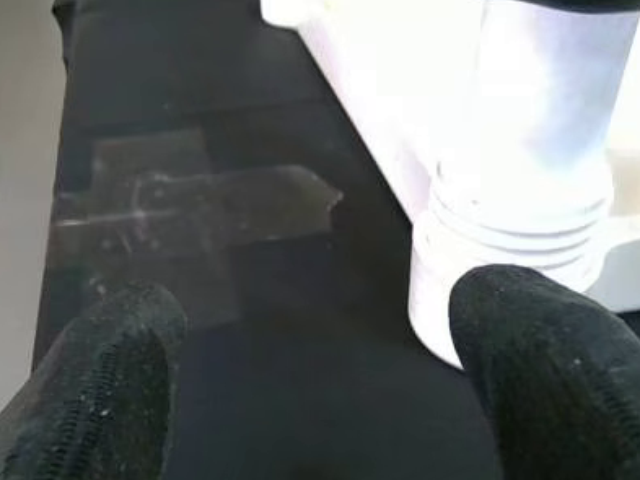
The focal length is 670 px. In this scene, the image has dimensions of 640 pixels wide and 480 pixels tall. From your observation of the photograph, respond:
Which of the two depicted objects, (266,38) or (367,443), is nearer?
(367,443)

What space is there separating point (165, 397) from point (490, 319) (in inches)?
1.75

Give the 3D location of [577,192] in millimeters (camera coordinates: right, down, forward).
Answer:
(71, -13, 186)

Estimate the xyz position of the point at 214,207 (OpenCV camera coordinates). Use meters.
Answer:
(-0.051, -0.015, 0.315)

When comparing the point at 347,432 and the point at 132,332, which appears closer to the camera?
the point at 132,332

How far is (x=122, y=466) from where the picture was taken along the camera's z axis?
68mm

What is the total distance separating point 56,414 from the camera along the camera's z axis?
6.5cm

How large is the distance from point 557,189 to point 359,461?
99mm

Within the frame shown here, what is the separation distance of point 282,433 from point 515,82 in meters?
0.126

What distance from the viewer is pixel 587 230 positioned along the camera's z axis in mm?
194

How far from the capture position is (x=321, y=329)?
0.818 ft

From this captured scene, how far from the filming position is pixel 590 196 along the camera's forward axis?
0.616 ft

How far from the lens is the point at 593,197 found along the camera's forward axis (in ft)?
0.617

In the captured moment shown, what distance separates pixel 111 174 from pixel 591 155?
241 mm

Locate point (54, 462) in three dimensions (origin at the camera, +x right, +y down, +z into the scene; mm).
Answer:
(-25, 21, 60)

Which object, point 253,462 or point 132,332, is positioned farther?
point 253,462

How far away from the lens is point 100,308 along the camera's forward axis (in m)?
0.087

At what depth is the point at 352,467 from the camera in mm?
202

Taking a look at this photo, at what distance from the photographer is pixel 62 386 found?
69 millimetres

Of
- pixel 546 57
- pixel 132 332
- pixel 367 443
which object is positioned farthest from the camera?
pixel 367 443

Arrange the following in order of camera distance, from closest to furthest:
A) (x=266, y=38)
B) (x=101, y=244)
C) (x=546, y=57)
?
(x=546, y=57)
(x=101, y=244)
(x=266, y=38)

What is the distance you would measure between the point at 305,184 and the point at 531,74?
7.02 inches

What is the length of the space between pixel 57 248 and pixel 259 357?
4.57 inches
